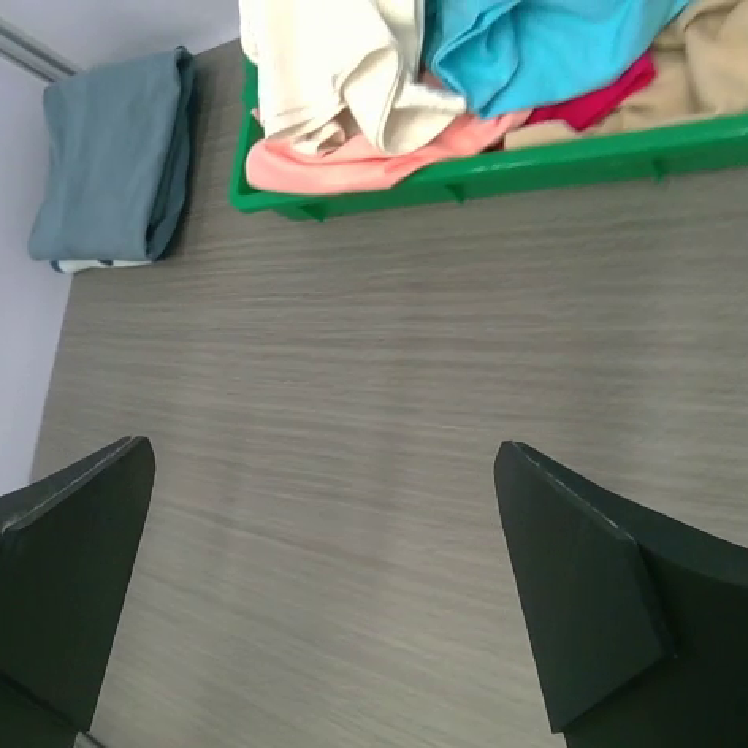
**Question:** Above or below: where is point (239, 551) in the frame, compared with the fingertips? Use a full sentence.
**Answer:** In the frame, point (239, 551) is below the fingertips.

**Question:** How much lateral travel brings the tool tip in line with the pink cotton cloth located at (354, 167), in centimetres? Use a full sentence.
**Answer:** Measured sideways from the fingers, the position of the pink cotton cloth located at (354, 167) is 1.7 cm to the right.

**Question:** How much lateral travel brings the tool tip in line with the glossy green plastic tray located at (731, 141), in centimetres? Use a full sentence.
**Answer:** Measured sideways from the fingers, the position of the glossy green plastic tray located at (731, 141) is 19.1 cm to the right.

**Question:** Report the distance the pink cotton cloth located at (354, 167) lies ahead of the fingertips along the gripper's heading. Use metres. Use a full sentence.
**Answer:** To be level with the pink cotton cloth located at (354, 167), the gripper must still advance 0.277 m.

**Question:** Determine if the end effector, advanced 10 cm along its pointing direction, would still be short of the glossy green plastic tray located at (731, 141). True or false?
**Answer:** true

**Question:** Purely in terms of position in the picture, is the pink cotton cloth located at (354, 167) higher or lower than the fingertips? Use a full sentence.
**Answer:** The pink cotton cloth located at (354, 167) is higher in the picture.

